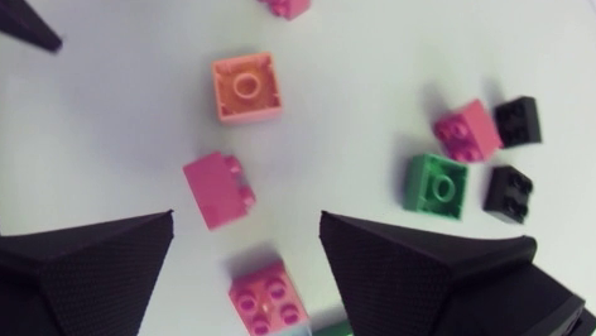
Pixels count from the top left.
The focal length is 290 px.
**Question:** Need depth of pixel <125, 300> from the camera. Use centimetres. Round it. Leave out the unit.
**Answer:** 7

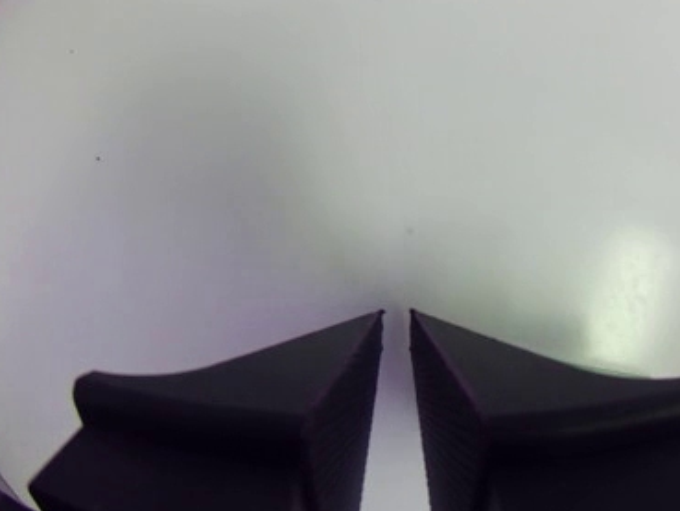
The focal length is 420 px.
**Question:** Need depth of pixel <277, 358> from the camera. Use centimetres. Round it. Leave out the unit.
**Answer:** 9

